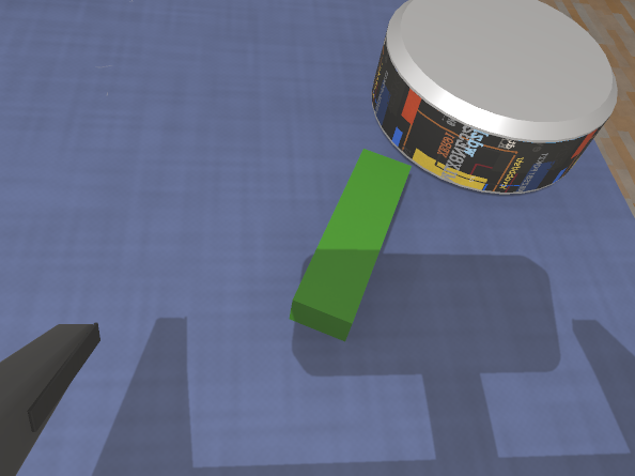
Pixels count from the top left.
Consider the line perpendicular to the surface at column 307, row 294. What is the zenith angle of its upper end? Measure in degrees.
0 degrees
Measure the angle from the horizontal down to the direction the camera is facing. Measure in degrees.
55 degrees
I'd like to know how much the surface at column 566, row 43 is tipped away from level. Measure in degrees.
0 degrees
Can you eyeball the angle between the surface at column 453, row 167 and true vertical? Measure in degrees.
0 degrees
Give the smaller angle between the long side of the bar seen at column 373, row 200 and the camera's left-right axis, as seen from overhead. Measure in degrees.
69 degrees
